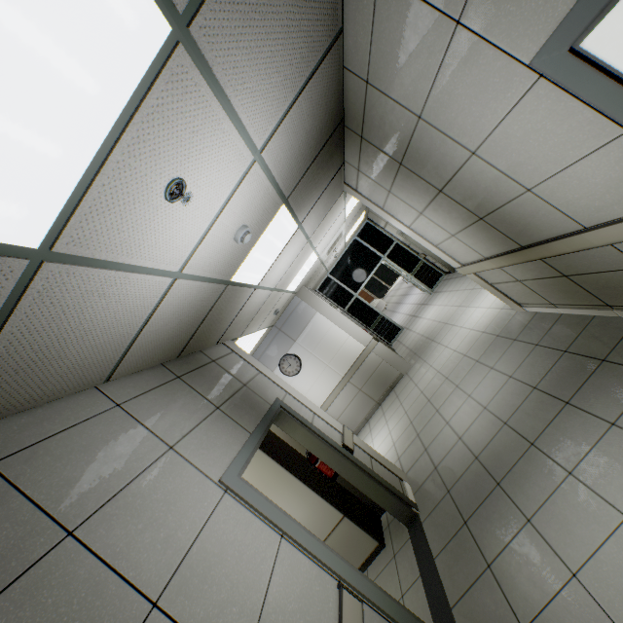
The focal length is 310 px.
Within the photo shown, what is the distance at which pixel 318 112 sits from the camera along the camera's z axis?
2.50m

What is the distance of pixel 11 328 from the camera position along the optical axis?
1.32m

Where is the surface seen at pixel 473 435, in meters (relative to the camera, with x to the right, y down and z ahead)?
(1.97, 1.51, 3.79)

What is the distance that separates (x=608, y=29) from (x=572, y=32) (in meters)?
0.12

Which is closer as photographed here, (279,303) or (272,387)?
(272,387)

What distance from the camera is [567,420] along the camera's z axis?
2.79 metres

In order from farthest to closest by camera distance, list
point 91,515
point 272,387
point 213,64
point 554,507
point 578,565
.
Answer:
point 272,387 → point 554,507 → point 578,565 → point 91,515 → point 213,64

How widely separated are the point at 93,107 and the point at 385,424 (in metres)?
6.66

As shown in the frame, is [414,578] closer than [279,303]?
Yes

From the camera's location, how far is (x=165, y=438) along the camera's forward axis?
7.34 ft

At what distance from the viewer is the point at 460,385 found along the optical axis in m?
4.82

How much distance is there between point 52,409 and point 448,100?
3145 millimetres

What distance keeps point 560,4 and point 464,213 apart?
209 centimetres

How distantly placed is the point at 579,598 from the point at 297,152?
3.63 m

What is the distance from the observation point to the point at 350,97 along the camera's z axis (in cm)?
271

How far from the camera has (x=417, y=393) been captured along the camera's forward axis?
20.1 feet

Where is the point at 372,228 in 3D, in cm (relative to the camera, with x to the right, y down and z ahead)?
(210, -287, 1076)

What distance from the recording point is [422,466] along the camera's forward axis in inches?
169

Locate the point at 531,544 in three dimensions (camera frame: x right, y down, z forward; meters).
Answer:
(1.66, 1.77, 2.36)

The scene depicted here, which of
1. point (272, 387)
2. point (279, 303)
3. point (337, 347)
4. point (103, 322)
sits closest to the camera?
point (103, 322)

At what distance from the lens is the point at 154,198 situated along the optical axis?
155cm

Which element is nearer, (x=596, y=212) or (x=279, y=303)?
(x=596, y=212)

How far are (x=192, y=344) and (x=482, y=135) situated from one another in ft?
10.5
